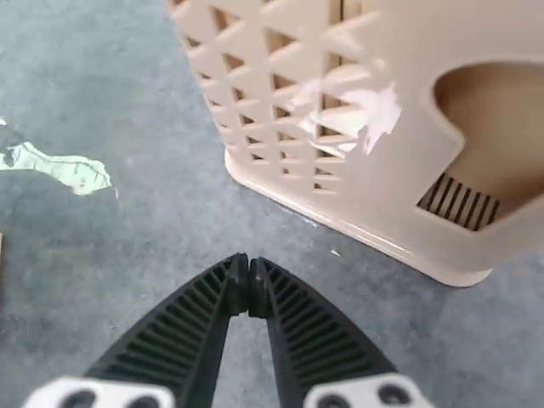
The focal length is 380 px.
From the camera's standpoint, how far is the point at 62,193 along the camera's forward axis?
206mm

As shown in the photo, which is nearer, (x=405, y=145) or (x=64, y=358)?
(x=405, y=145)

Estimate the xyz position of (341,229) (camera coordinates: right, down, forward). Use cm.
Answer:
(3.0, 1.2, 18.8)

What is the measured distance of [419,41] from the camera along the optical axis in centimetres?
7.2

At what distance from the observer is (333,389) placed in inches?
2.89

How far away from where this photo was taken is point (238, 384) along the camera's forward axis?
0.560 feet

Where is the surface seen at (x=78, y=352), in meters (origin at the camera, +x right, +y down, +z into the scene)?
(-0.094, 0.068, 0.178)

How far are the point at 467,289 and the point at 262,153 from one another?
0.115 meters

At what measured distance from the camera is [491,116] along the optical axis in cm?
8.6

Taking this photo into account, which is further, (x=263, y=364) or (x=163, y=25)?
(x=163, y=25)

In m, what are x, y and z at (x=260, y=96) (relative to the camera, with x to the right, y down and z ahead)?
(-0.006, -0.034, 0.120)

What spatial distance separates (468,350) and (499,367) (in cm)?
1.4

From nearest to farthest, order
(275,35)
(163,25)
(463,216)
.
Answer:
(275,35) < (463,216) < (163,25)

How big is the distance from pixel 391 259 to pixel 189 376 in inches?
5.10

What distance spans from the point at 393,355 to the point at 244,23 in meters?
0.149

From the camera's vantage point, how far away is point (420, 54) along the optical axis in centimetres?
7.5

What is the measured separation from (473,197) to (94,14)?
0.827ft

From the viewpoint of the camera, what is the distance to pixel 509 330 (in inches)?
6.81

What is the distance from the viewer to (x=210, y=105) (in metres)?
0.147

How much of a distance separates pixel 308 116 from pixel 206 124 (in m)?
0.114

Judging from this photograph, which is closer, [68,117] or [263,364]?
[263,364]

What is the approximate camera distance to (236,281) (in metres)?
0.116

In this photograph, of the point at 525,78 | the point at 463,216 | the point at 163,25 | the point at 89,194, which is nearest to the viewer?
the point at 525,78
